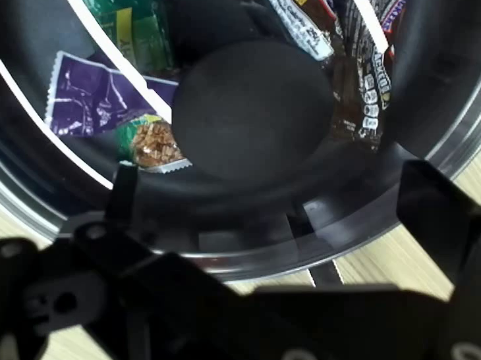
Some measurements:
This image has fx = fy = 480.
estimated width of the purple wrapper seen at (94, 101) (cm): 5.1
